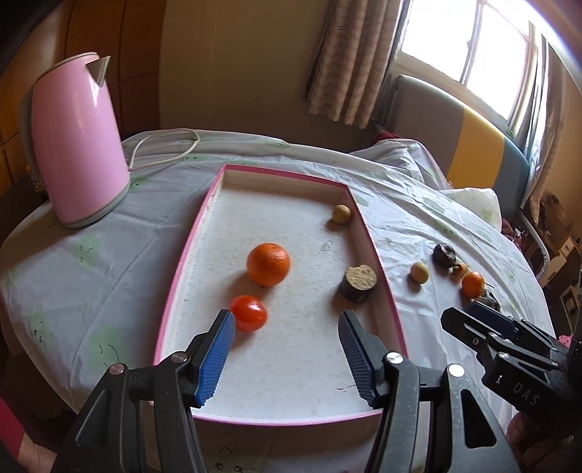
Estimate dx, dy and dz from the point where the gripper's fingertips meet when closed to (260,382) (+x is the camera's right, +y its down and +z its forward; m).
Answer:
(-0.019, 0.062, 0.018)

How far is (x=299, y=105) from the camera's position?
105.5 centimetres

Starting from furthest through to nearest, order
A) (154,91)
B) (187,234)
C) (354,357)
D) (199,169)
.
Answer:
1. (154,91)
2. (199,169)
3. (187,234)
4. (354,357)

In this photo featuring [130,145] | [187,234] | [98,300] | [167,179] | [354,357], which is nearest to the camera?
[354,357]

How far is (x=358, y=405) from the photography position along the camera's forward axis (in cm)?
14.5

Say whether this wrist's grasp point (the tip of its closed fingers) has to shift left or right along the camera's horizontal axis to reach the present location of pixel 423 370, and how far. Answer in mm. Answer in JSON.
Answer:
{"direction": "right", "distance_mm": 55}

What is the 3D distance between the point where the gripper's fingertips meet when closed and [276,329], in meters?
0.06

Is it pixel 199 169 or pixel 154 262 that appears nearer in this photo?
pixel 154 262

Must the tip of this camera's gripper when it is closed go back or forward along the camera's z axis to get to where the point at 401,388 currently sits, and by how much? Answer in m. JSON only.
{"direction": "back", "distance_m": 0.073}

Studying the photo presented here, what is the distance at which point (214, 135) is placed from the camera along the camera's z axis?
439mm

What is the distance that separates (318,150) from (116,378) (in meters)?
0.47

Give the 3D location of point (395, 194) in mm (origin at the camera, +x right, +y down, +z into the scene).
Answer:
(216, -117, 393)

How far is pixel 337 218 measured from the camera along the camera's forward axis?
288 mm

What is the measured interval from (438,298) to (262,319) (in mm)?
234

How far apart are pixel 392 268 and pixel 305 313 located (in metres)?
0.14

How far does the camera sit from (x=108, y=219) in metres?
0.24

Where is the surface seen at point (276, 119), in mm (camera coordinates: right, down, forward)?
(-57, -795, 1143)

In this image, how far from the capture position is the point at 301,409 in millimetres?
139

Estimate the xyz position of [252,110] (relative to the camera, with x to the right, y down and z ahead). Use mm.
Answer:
(-197, -859, 1131)

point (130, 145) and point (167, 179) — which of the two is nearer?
point (167, 179)

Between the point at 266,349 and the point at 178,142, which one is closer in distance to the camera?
the point at 266,349

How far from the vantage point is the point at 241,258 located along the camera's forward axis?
0.738 feet

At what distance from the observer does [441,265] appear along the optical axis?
0.951 ft

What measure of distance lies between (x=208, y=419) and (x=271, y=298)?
12.1 centimetres

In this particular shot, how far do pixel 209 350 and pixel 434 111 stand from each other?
1.25 m

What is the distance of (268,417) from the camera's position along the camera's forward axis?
0.13 m

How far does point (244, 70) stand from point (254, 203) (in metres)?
1.22
